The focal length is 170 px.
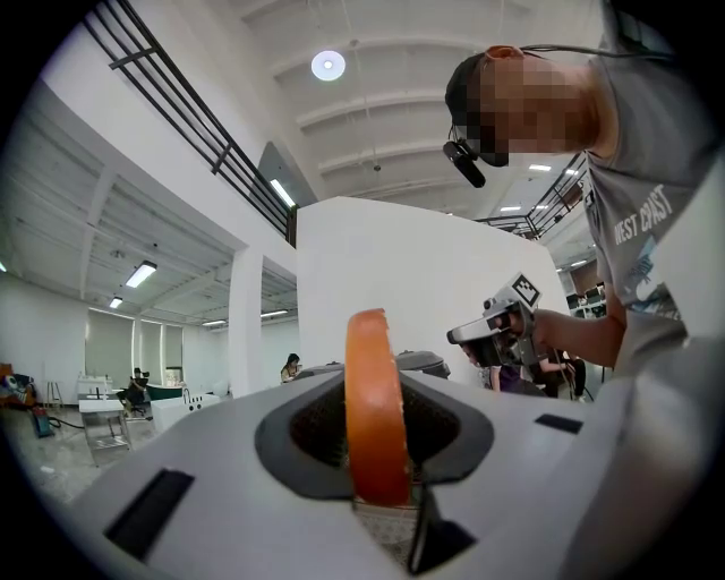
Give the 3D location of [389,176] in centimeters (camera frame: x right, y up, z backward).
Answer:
(79.8, 377.7, -508.3)

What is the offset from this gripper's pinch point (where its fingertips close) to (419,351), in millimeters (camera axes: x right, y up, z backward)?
(524, -563, -1463)

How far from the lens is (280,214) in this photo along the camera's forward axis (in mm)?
2585

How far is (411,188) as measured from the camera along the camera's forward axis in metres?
5.45

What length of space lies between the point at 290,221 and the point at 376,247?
167.0 centimetres

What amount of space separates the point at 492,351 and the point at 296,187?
5945 mm

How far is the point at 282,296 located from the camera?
3790 millimetres

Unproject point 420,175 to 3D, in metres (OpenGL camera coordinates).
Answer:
(1.916, 3.936, -5.108)

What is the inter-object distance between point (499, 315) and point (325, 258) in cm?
241.8

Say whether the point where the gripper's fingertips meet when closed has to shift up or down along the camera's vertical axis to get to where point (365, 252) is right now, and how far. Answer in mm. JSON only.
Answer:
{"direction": "up", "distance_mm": 576}

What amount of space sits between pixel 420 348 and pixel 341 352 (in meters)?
0.99

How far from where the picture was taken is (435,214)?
7.739 feet

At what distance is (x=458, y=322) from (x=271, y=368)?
5.53 m

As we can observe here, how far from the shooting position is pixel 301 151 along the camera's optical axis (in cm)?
333.7

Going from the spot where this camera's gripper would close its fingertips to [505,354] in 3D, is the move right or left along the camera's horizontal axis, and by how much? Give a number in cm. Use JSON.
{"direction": "right", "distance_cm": 23.5}

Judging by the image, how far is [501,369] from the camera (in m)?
1.25

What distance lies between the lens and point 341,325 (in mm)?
2178

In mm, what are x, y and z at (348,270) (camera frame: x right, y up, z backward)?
(-235, 261, -2360)

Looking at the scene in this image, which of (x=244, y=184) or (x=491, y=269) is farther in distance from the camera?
(x=491, y=269)

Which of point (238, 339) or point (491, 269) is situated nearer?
point (238, 339)

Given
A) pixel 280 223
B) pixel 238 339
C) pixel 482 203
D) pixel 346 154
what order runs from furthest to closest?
pixel 482 203 > pixel 346 154 > pixel 280 223 > pixel 238 339

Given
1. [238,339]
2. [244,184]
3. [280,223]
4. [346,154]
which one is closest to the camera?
[238,339]

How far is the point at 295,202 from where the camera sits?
5.00 meters

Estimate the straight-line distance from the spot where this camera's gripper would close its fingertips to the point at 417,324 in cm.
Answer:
206.3

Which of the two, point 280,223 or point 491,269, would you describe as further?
point 280,223

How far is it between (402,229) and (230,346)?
251.7 cm

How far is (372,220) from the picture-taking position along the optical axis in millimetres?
2498
